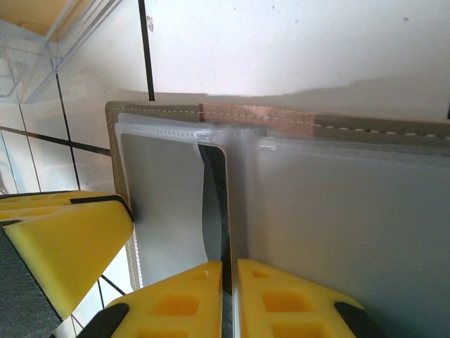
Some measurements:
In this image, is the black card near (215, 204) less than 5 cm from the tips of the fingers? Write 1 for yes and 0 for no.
1
